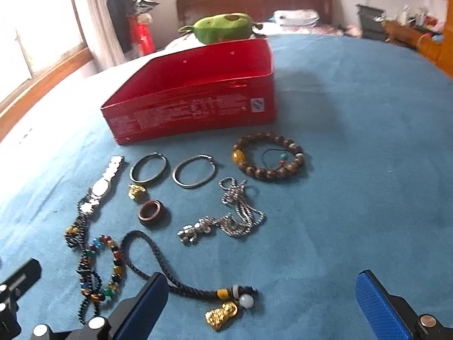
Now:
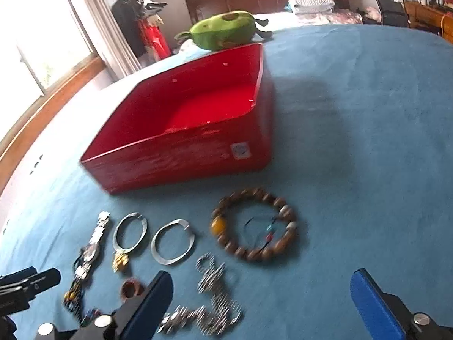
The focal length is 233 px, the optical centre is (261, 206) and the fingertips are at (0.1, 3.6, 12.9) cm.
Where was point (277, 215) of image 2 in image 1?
[288, 148]
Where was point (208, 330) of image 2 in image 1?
[234, 232]
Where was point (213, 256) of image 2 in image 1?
[233, 178]
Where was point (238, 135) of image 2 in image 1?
[258, 91]
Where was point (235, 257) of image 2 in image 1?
[254, 177]
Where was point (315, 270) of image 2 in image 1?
[321, 185]
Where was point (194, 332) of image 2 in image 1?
[219, 236]
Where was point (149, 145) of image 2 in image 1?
[175, 95]
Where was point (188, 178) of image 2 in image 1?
[205, 127]
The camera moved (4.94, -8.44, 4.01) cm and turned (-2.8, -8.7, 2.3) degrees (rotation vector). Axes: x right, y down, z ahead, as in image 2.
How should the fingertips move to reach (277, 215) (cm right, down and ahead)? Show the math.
Match in image 1: (288, 148)
Lens distortion: small
With the camera's turn undone = (288, 148) rotated by (2.8, 8.7, -2.3) degrees = (323, 132)
Shift in y = 132 - 215 = -83 px
Pixels from centre = 132 - 206 = -74 px
Depth = (focal length * move down - pixels from centre * move ahead) / shift = (233 * (-8.44) - (-74) * 4.01) / (-83) = (-1966.52 - (-296.74)) / (-83) = -1669.78 / (-83) = 20.1 cm
Right of the camera = (x - centre x) * depth / focal length = (277 - 261) * 20.1 / 233 = 1.4 cm
Down from the camera = (y - centre y) * depth / focal length = (215 - 206) * 20.1 / 233 = 0.8 cm
Offset = (right, down, depth) - fingertips = (1.4, 0.8, 20.1) - (0.1, 3.6, 12.9) = (1.3, -2.8, 7.2) cm
Would the fingertips close on that exact spot? no
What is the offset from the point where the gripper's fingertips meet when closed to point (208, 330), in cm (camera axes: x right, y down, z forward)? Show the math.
Match in image 1: (234, 232)
Lens distortion: too large to triangulate
Depth ≈ 16.3 cm
Right of the camera ≈ -4.2 cm
Down from the camera ≈ 9.8 cm
Offset = (right, down, depth) - fingertips = (-4.2, 9.8, 16.3) - (0.1, 3.6, 12.9) = (-4.3, 6.2, 3.4) cm
Would the fingertips close on that exact spot? no
